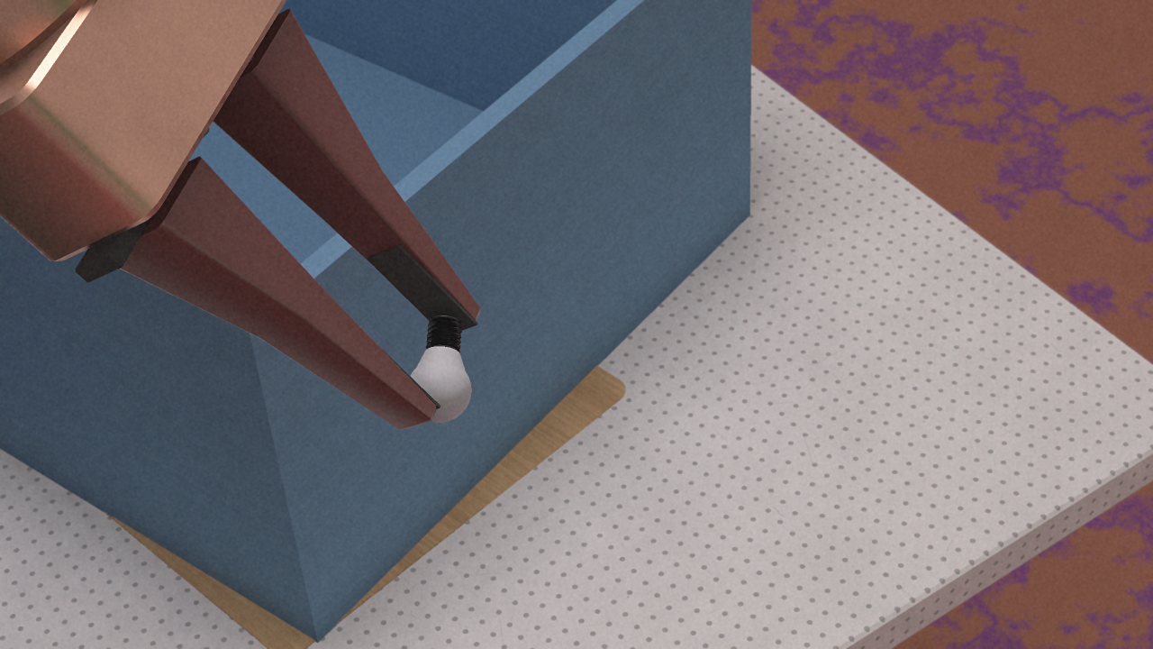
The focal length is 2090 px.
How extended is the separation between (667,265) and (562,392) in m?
0.105

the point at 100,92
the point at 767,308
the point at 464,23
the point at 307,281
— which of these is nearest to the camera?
the point at 100,92

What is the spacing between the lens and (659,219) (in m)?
1.192

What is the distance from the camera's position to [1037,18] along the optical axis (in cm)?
286.5

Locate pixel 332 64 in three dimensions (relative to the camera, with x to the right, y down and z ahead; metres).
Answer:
(-0.166, -0.177, 1.420)

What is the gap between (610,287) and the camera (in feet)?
3.856

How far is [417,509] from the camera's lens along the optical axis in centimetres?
109.6

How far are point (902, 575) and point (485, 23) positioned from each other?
458mm

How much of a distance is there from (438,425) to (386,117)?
0.354 meters

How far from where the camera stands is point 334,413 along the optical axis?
3.265 ft

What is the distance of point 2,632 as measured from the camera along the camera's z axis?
3.550ft

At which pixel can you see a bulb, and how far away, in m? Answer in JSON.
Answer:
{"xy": [444, 369], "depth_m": 0.694}

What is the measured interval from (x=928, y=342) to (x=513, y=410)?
0.247 metres

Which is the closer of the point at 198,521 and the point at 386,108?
the point at 198,521

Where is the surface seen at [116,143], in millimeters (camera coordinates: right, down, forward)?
(-130, -51, 591)

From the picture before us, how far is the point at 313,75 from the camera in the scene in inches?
26.54

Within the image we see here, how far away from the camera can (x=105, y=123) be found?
590mm

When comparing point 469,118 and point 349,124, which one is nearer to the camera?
point 349,124
